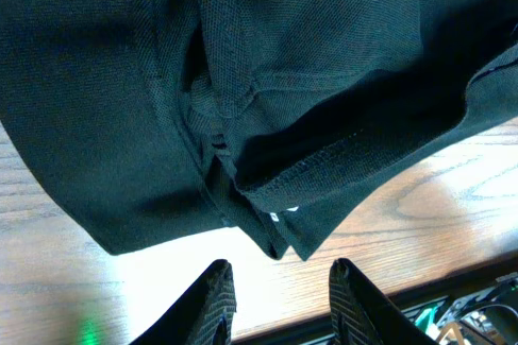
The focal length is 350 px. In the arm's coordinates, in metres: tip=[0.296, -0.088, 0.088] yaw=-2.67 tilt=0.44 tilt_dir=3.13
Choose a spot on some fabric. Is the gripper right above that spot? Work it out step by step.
Fabric: at (219, 93)
Going straight down, the gripper lands at: (214, 133)
Offset right in the image ~ 0.004 m
Offset up in the image ~ 0.021 m
Image right, in the arm's axes = (cos(yaw), sin(yaw)) = (cos(-2.67), sin(-2.67)) = (-0.891, -0.454)
Image up, in the arm's axes = (-sin(yaw), cos(yaw)) = (0.454, -0.891)
Move = offset right * image right + offset up * image up = 0.004 * (-0.891, -0.454) + 0.021 * (0.454, -0.891) = (0.006, -0.021) m
Target = tip + move = (0.296, -0.088) + (0.006, -0.021) = (0.302, -0.109) m
Distance to move = sqrt(0.006**2 + (-0.021)**2) = 0.022 m
Lined up (within 0.02 m)? 0.022 >= 0.02, so no
